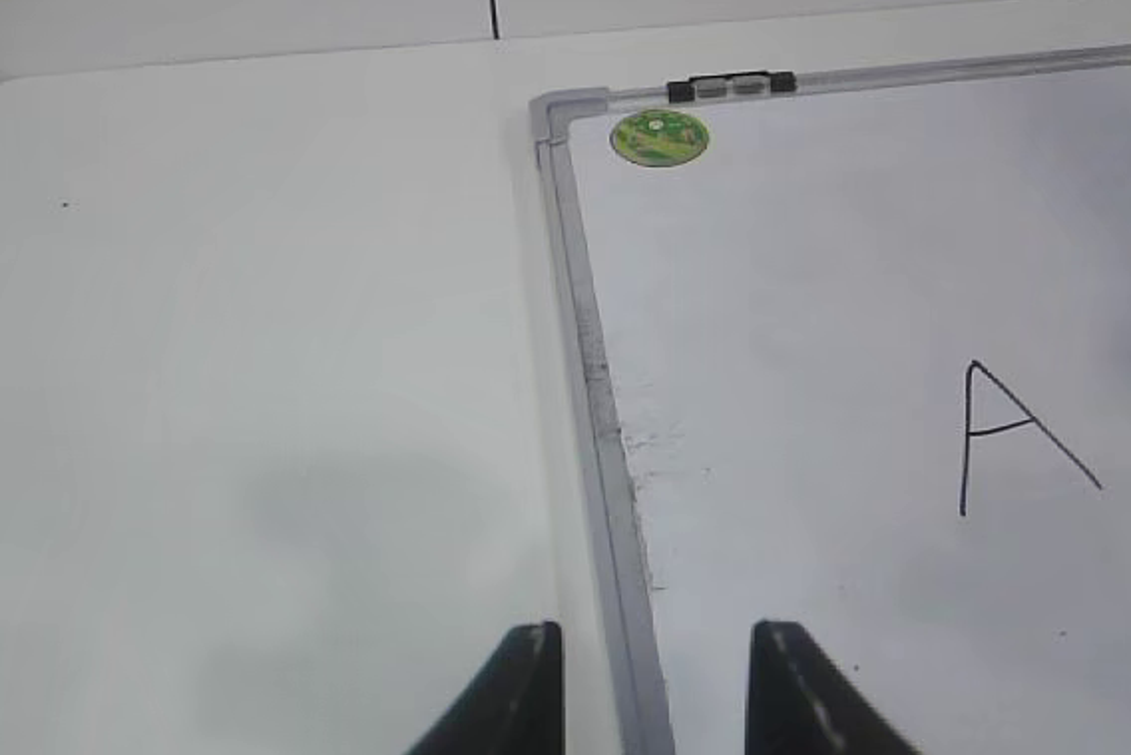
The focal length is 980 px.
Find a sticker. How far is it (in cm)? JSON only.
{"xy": [658, 138], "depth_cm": 54.2}
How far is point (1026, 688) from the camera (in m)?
0.33
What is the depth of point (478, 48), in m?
0.61
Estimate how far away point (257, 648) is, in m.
0.35
